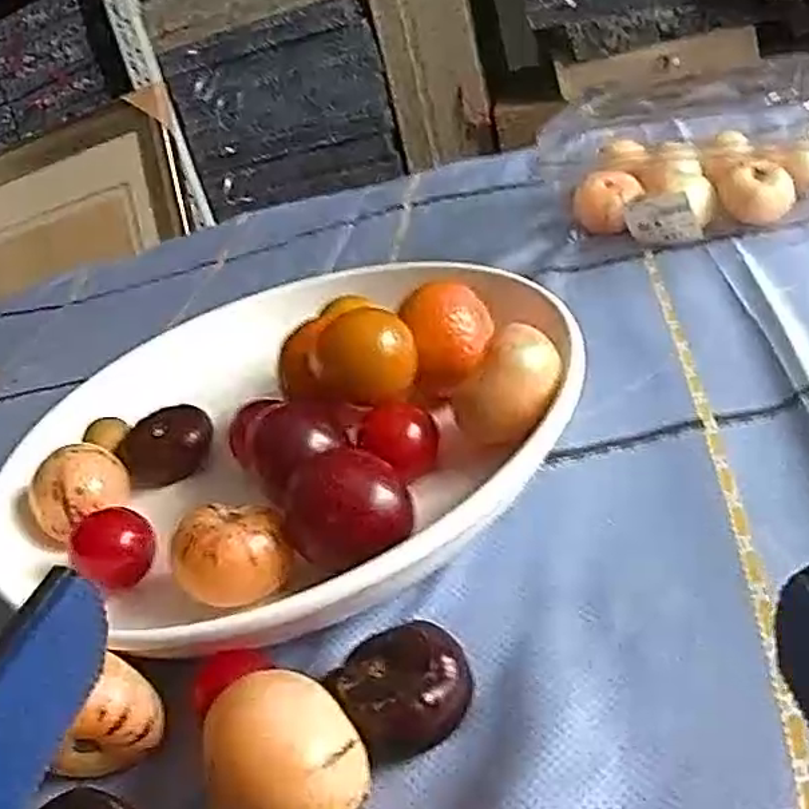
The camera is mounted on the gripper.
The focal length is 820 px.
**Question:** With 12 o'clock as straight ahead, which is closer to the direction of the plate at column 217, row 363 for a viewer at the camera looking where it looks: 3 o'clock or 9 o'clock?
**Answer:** 9 o'clock

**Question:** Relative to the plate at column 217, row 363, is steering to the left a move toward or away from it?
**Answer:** Toward

